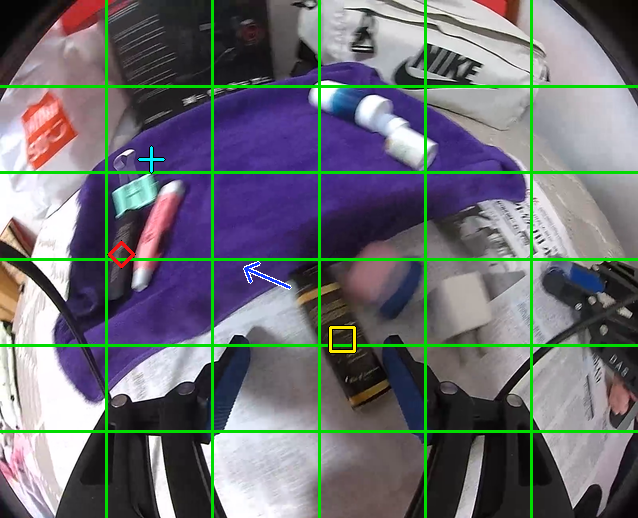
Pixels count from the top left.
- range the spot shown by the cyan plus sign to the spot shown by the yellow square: 243 mm
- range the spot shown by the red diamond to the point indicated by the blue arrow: 110 mm
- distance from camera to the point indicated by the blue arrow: 105 mm
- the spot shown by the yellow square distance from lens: 110 mm
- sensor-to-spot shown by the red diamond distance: 133 mm
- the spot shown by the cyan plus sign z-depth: 186 mm
